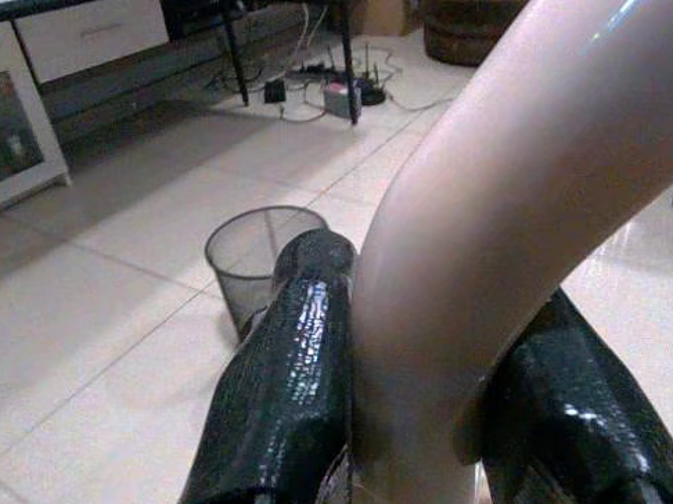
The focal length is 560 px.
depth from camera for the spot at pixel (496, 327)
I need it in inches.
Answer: 2.4
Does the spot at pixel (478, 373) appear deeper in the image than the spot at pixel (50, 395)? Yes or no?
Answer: No
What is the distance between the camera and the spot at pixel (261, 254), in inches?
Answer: 44.6
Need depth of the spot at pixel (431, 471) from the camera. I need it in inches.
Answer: 2.9
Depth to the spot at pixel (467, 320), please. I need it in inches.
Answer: 2.4
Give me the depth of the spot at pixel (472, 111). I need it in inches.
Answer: 2.3
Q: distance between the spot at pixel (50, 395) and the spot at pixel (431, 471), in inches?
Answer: 46.2
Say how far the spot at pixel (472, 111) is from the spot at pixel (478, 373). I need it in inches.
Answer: 1.2
